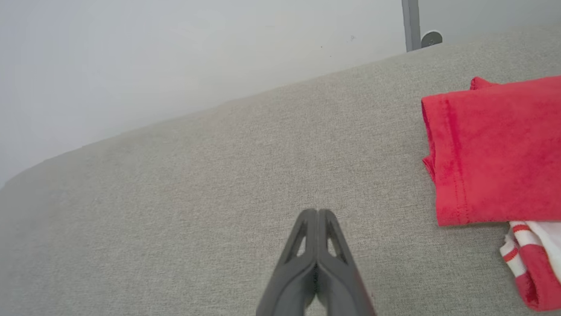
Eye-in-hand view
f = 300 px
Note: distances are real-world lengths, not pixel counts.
how far between the spot at 259,206 and the spot at 73,290
Roughly is fine.
About 195 mm apart.

Tell me which of the spot at 61,97 and the spot at 259,206 is more distant from the lens.
The spot at 61,97 is farther.

Figure out whether the spot at 73,290 or the spot at 420,17 is nearer the camera.
That's the spot at 73,290.

